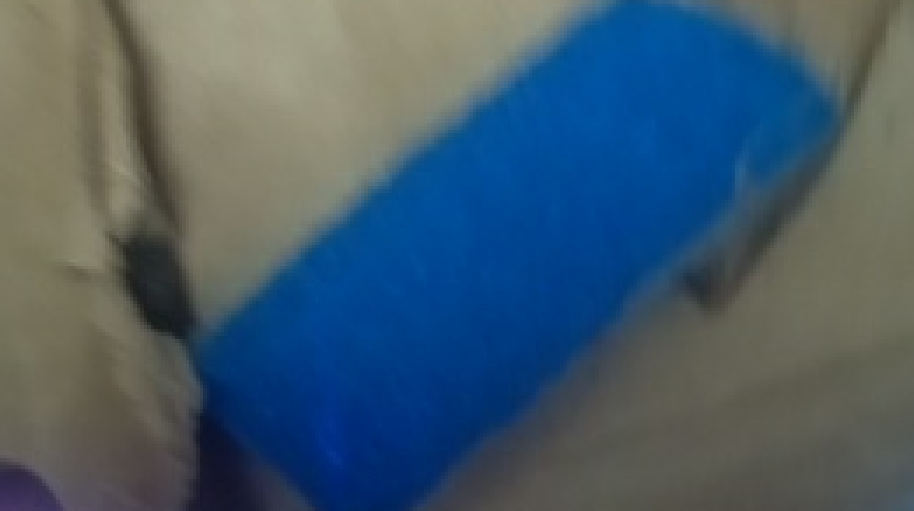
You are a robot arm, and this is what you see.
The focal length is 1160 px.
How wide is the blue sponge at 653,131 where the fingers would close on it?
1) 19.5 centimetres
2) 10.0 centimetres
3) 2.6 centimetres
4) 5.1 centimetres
3
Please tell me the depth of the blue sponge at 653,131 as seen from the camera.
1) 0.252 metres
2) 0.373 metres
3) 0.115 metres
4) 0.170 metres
3
